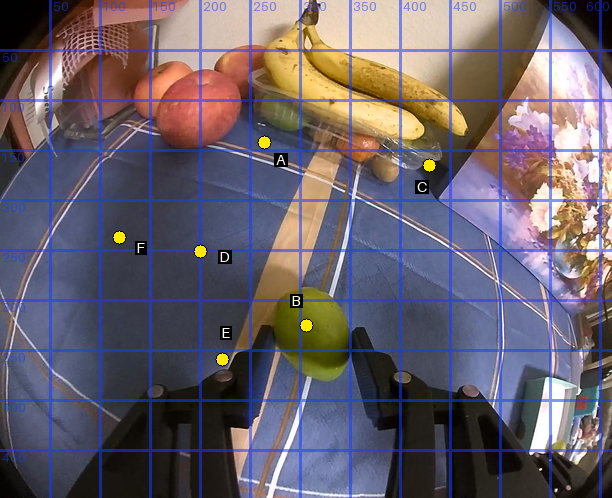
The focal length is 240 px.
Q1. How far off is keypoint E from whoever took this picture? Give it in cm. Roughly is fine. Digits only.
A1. 12

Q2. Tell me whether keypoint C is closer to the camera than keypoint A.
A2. Nope.

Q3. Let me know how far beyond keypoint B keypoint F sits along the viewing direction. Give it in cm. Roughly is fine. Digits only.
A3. 2

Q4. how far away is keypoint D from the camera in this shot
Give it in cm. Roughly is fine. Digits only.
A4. 14

